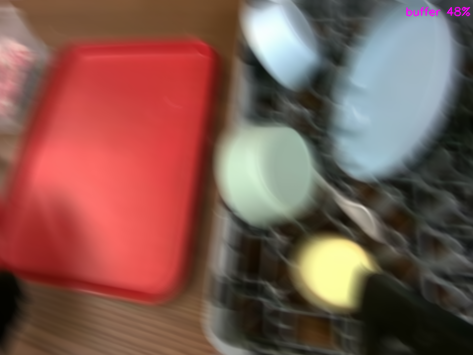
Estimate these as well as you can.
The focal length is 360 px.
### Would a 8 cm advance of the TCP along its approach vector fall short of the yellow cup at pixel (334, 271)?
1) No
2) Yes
2

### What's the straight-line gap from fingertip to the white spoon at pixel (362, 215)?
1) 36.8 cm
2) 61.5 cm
1

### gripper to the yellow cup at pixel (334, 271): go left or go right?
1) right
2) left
1

